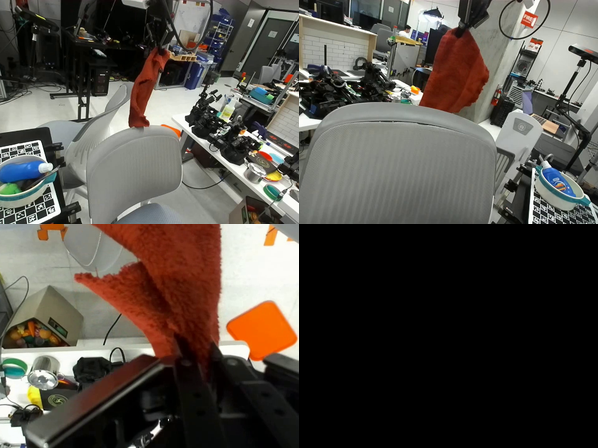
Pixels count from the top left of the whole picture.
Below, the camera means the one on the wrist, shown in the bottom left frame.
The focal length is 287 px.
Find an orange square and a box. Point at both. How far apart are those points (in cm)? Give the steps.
Orange square: at (262, 329), depth ≈ 157.6 cm
Box: at (61, 311), depth ≈ 147.4 cm
Difference across the image ≈ 108.0 cm
Depth difference = 157.6 − 147.4 = 10.2 cm
Straight-line distance = √(difference across the image² + depth difference²) = √(108.0² + 10.2²) = 108.5 cm
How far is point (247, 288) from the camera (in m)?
1.45
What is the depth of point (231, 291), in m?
1.47
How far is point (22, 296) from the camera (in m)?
1.54
